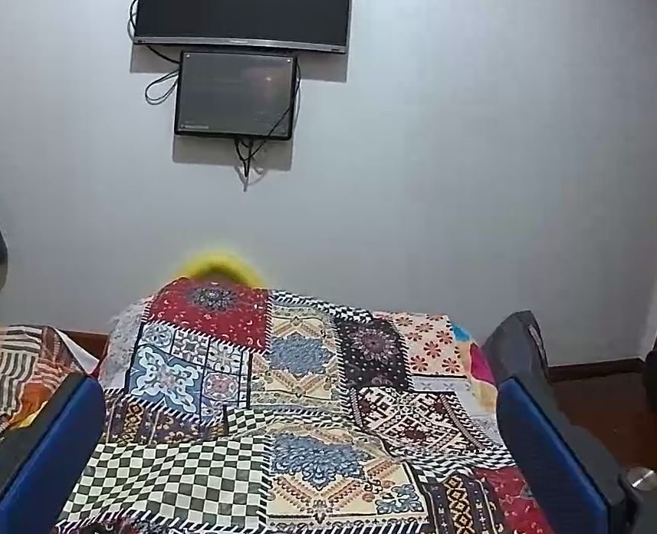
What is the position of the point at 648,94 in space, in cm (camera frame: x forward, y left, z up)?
(170.3, -149.4, 76.5)

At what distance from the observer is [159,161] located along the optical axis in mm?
1527

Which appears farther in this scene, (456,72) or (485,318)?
(485,318)

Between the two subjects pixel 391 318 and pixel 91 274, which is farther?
pixel 91 274

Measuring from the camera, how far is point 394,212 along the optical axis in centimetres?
168.7

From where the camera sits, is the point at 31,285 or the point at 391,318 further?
the point at 31,285

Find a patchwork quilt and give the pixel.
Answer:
[337, 439]

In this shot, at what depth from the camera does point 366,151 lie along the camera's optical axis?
5.299 ft

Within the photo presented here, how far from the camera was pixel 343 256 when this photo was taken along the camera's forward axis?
170.8 cm

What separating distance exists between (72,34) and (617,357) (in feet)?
9.19

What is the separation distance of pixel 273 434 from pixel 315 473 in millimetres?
97

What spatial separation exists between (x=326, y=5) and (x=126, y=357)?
1.26 metres

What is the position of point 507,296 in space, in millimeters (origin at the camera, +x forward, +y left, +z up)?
(1845, -740, -126)

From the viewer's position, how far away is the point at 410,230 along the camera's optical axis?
171.3cm

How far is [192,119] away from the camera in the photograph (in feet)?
4.72

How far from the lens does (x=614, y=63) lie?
1646mm

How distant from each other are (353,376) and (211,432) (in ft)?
1.00

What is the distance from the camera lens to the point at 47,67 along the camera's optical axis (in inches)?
53.85
